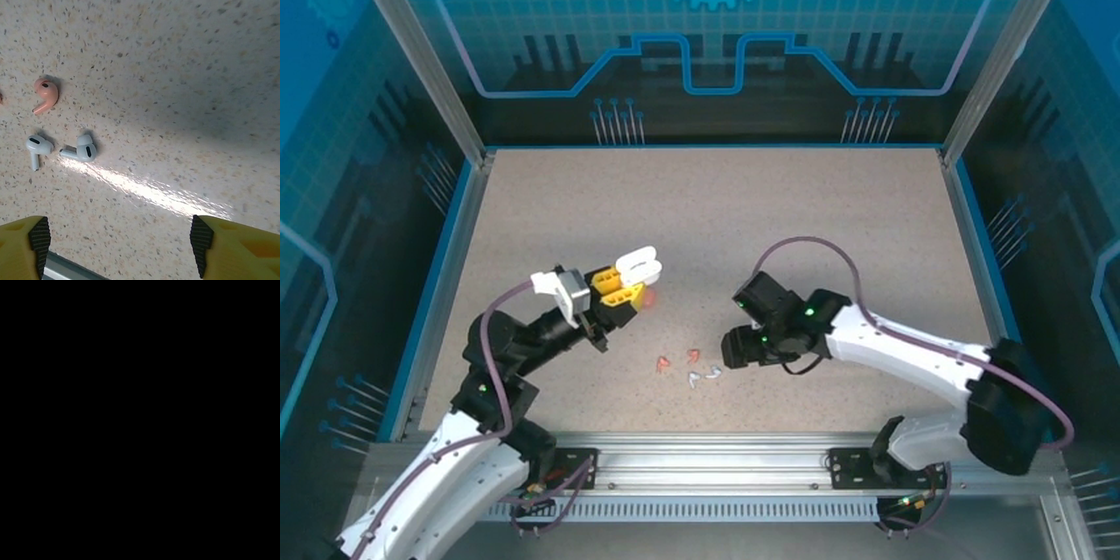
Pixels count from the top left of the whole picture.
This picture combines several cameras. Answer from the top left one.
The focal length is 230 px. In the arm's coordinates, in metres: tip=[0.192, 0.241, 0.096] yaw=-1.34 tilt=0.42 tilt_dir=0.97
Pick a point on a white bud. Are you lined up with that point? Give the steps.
White bud: pixel (38, 146)
Spot straight below the gripper: (152, 170)
Offset right in the picture ~ -0.092 m
Offset up in the picture ~ 0.018 m
Picture right, in the arm's axes = (cos(yaw), sin(yaw)) = (cos(-1.34), sin(-1.34)) = (0.229, -0.973)
Picture up, in the arm's axes = (-sin(yaw), cos(yaw)) = (0.973, 0.229)
Move = offset right * picture right + offset up * picture up = -0.092 * (0.229, -0.973) + 0.018 * (0.973, 0.229) = (-0.004, 0.094) m
New position = tip + move = (0.192, 0.241) + (-0.004, 0.094) = (0.188, 0.335) m
Length of the move = sqrt((-0.004)**2 + 0.094**2) = 0.094 m
Lined up (within 0.02 m)? 0.094 >= 0.02, so no
